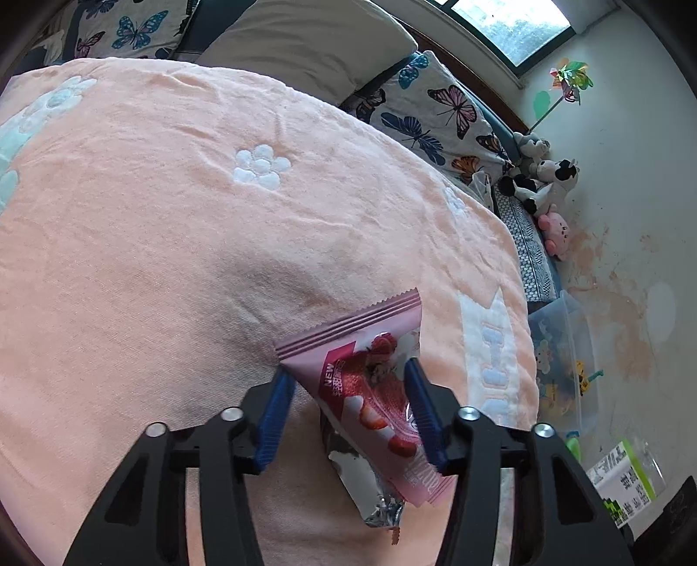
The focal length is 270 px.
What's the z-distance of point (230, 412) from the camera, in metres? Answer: Around 0.075 metres.
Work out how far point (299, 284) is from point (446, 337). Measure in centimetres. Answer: Around 11.4 centimetres.
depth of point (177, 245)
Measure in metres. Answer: The depth is 0.115 metres.
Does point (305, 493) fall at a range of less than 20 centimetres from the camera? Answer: Yes
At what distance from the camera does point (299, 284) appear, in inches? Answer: 5.6 inches.
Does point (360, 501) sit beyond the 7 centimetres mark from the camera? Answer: Yes
